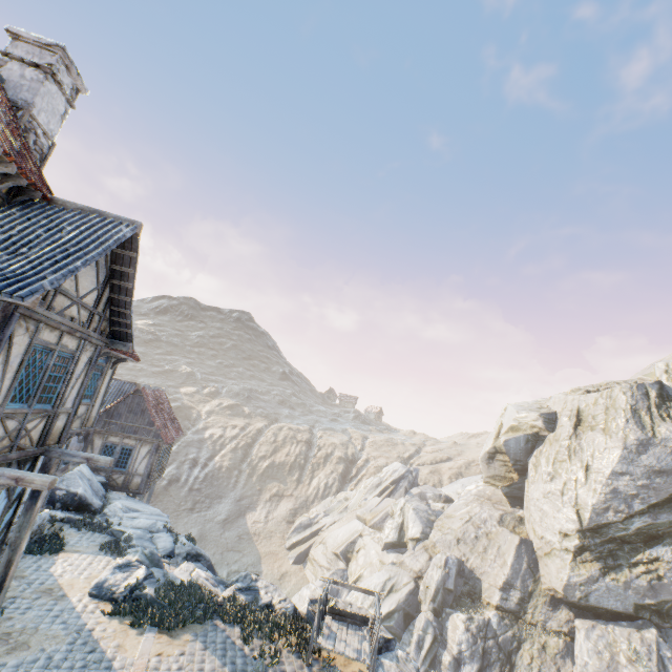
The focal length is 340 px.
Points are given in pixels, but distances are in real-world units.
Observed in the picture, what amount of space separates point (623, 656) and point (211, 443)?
161 ft

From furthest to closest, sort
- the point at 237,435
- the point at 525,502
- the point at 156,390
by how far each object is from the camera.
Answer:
the point at 237,435, the point at 525,502, the point at 156,390

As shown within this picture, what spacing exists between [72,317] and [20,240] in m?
1.88

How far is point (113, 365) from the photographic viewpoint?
523 inches

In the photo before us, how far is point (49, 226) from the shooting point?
7562 millimetres

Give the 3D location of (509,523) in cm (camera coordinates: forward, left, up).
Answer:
(2748, -1421, -1533)

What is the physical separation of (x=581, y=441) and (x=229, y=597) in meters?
24.9

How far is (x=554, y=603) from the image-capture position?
70.8 feet

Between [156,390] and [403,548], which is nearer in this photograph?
[156,390]

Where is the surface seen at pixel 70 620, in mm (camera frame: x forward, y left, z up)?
(8617, 6799, -7284)

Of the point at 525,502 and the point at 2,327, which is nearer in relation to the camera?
the point at 2,327

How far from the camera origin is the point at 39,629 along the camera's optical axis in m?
8.09

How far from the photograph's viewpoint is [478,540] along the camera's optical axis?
2739 cm

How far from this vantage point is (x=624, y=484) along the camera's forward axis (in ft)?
66.3

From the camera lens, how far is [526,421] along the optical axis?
30109mm

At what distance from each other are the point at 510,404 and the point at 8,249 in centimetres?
3921

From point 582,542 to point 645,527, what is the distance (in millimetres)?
3387

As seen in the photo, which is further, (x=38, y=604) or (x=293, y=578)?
(x=293, y=578)

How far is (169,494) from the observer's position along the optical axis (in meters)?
40.3

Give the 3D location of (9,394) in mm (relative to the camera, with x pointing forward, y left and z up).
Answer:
(6633, 6436, -1150)

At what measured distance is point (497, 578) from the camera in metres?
23.8

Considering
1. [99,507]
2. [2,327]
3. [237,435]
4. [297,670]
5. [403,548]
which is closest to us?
[2,327]

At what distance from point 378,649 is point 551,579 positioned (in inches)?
745
